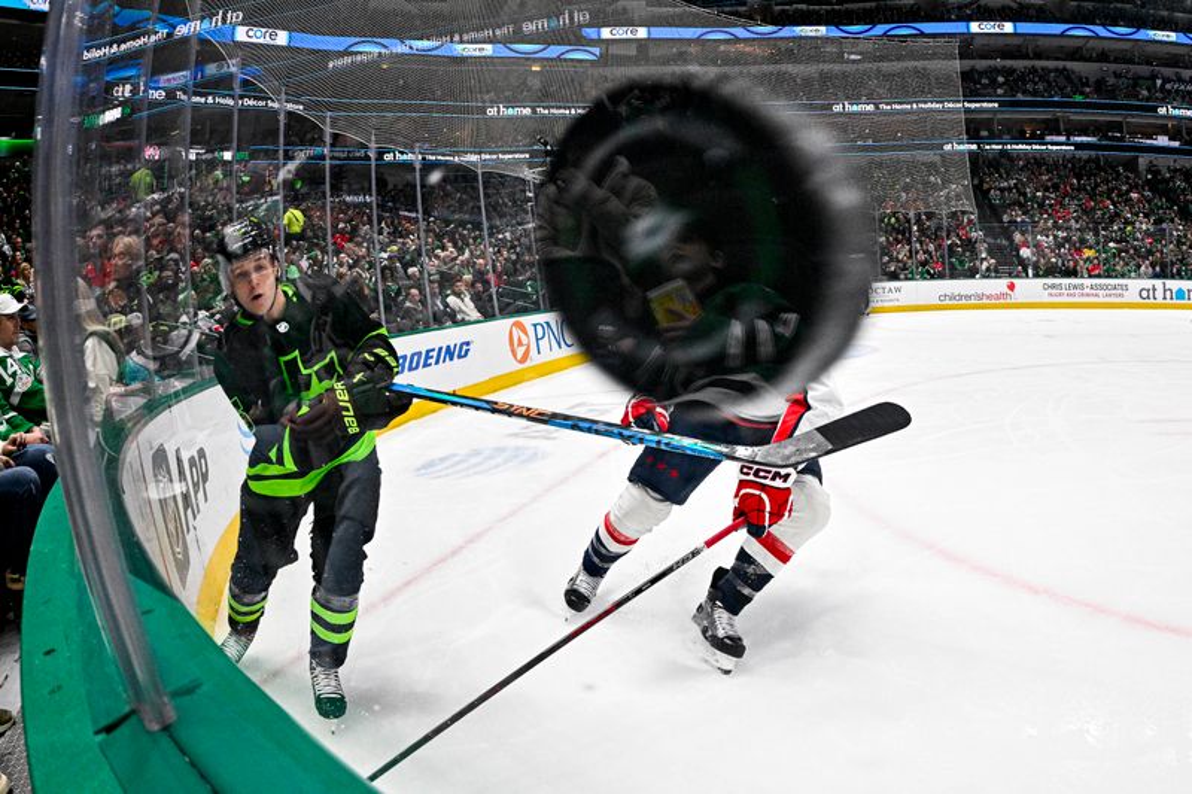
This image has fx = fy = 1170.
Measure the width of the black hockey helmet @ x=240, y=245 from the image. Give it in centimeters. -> 23.8 centimeters.
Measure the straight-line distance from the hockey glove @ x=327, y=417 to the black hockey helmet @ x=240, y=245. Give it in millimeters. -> 647 millimeters.
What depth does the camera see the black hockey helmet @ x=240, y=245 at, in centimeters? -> 367.2 centimeters.
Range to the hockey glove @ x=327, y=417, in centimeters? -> 394.9 centimeters.
